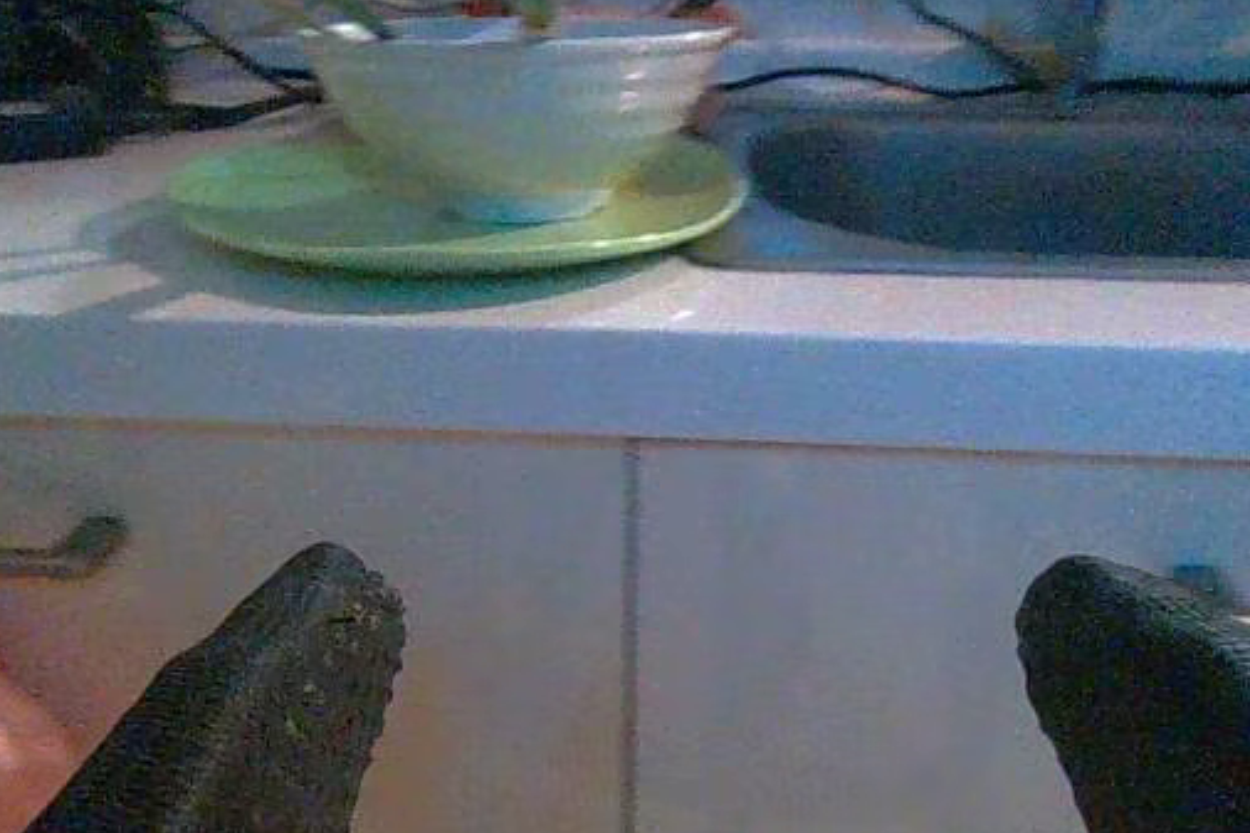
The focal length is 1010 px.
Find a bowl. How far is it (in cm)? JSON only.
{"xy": [524, 132], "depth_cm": 34.8}
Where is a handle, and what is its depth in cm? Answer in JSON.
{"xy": [95, 540], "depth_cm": 35.4}
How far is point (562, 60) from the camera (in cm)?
32.9
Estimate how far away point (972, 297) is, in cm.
33.0
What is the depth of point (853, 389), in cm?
30.3
